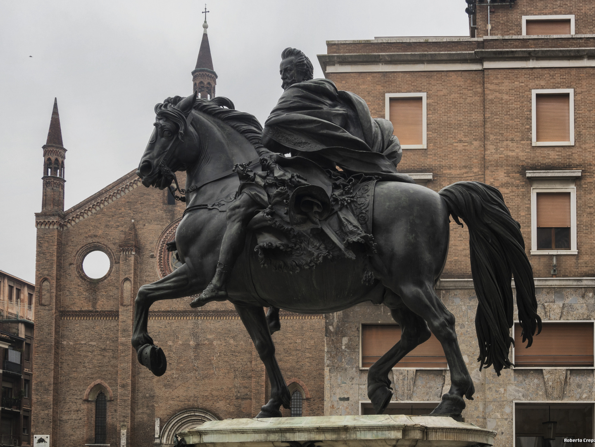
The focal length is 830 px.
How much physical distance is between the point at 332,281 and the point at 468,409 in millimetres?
19877

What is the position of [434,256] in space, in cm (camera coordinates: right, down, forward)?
(102, 24, 616)

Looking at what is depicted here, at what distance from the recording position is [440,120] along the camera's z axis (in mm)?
27834

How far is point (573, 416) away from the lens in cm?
2545

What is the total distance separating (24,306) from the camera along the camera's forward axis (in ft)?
242

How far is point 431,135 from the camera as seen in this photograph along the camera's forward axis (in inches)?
1086

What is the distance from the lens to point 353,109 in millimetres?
6808

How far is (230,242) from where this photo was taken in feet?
19.9

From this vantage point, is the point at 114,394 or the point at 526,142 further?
the point at 114,394

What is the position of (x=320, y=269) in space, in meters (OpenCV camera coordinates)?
(0.17, 0.34, 6.10)

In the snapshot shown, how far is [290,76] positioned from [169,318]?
1548 inches

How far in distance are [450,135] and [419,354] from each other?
7.37m

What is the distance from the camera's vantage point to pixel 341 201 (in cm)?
623

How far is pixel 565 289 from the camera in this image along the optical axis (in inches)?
1006

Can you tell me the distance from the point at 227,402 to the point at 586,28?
85.7 ft

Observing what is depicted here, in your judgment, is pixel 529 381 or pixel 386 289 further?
pixel 529 381

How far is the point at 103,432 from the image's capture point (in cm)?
4492

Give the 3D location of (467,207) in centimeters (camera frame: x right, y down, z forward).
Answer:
(130, -12, 637)

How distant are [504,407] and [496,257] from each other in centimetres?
1984

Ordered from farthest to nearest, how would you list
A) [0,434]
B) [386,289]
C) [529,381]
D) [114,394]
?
[0,434] → [114,394] → [529,381] → [386,289]

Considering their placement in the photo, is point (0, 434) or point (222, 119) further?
point (0, 434)

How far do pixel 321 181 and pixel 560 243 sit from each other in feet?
71.7

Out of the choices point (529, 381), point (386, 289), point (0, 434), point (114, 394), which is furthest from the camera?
point (0, 434)
